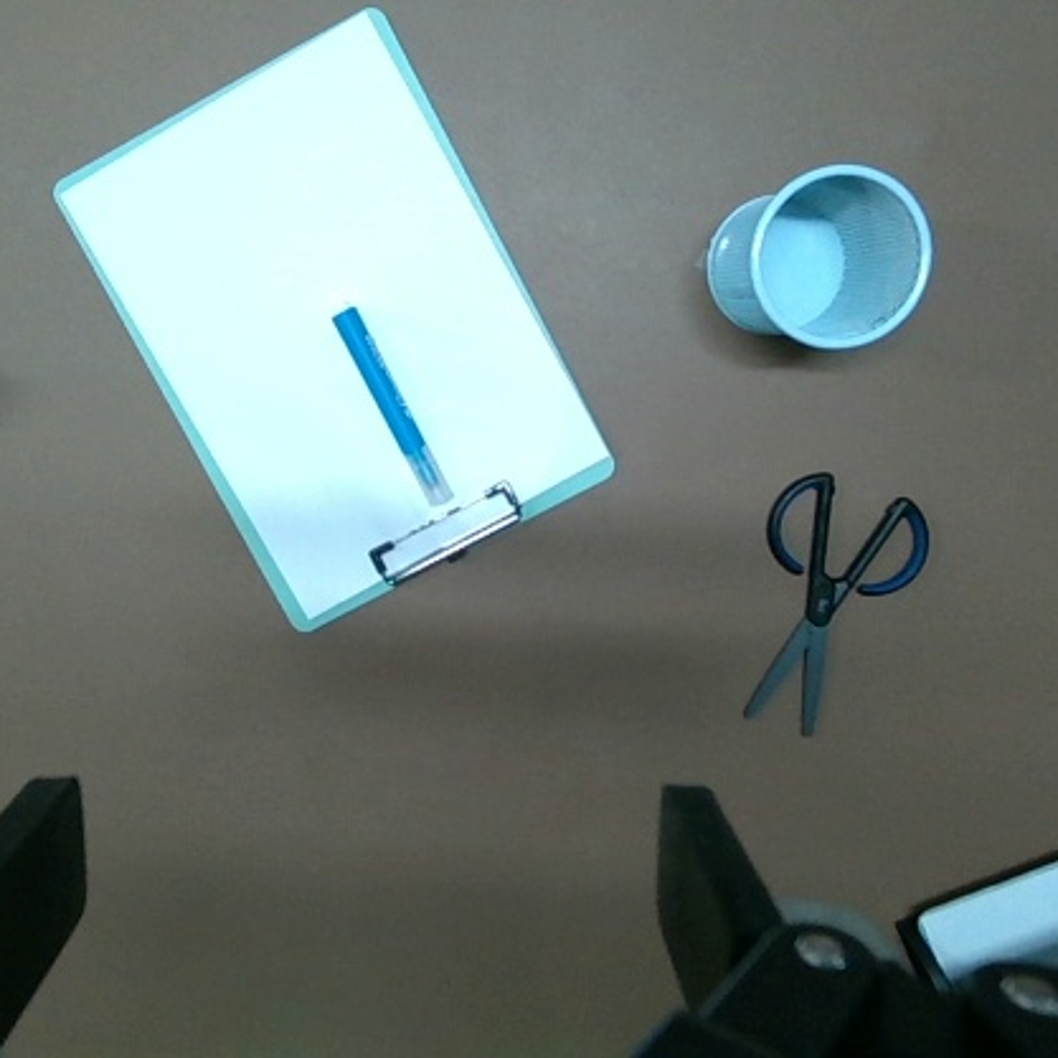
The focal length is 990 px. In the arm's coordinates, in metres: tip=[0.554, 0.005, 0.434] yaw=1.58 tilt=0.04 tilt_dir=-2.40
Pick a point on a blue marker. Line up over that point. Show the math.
Blue marker: at (351, 323)
Where the gripper would land: (439, 491)
Offset right in the image ≈ -0.050 m
Offset up in the image ≈ 0.100 m
Image right, in the arm's axes = (cos(yaw), sin(yaw)) = (cos(1.58), sin(1.58)) = (-0.009, 1.000)
Image up, in the arm's axes = (-sin(yaw), cos(yaw)) = (-1.000, -0.009)
Move = offset right · image right + offset up · image up = -0.050 · (-0.009, 1.000) + 0.100 · (-1.000, -0.009) = (-0.100, -0.051) m
Goal = tip + move = (0.554, 0.005) + (-0.100, -0.051) = (0.454, -0.046) m
Distance to move = √((-0.100)² + (-0.051)²) = 0.112 m
Already lined up (within 0.02 m)? 0.112 ≥ 0.02, so no
